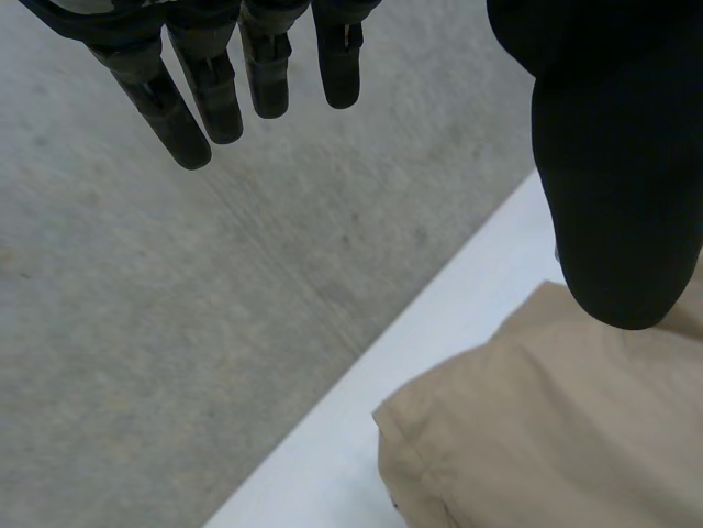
* **lens-to-point at (225, 340) distance (inches):** 23.1
* **the point at (95, 472) observed depth (inches):** 20.2
* **3D distance between the point at (41, 365) and the point at (564, 409) (inches):** 21.5
* **farthest of the point at (41, 365) and the point at (325, 288):** point at (325, 288)
